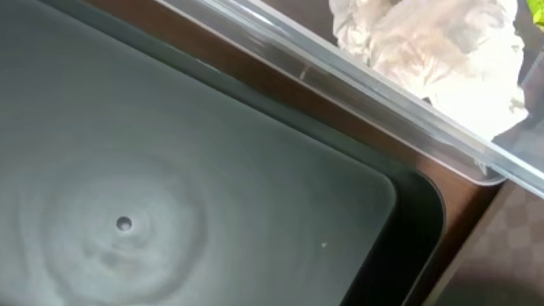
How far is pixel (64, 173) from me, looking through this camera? About 9.0 inches.
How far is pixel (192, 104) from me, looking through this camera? About 8.9 inches.
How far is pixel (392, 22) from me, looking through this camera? About 6.8 inches.
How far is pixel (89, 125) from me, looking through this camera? About 8.9 inches.
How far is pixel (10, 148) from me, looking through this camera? About 8.9 inches.
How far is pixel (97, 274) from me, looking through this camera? About 9.3 inches.
